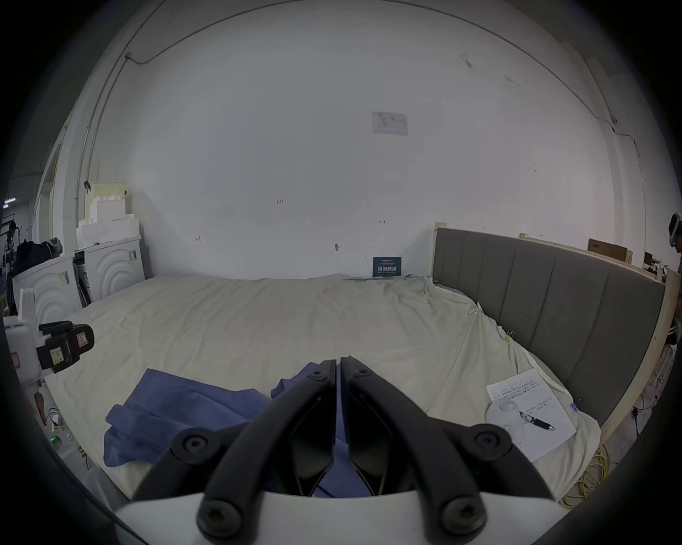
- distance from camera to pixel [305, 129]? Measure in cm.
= 101.2
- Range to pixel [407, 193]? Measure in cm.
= 111.0
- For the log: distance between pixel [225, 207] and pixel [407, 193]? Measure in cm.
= 115.6
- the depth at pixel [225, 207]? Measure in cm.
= 113.3
